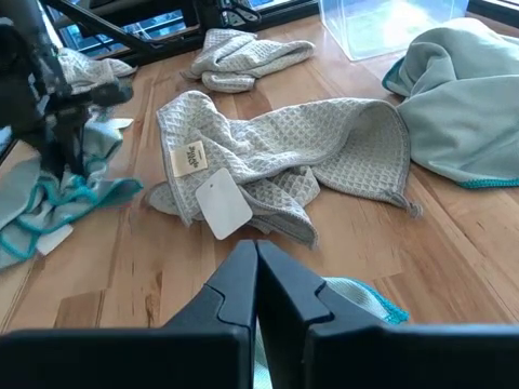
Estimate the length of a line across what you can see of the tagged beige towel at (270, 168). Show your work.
Actual size: about 20.4 cm
Edges: (165, 164), (407, 174)
Size in the image = sqrt((407 - 165)^2 + (174 - 164)^2) = 242 px
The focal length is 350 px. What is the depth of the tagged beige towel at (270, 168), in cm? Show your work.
Depth = focal length * actual size / size in the image = 350 * 20.4 / 242 = 29.5 cm
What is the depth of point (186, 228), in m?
0.314
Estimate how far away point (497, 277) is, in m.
0.212
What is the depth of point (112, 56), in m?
0.739
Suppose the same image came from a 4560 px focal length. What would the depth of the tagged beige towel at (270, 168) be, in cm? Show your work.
Depth = focal length * actual size / size in the image = 4560 * 20.4 / 242 = 384.4 cm
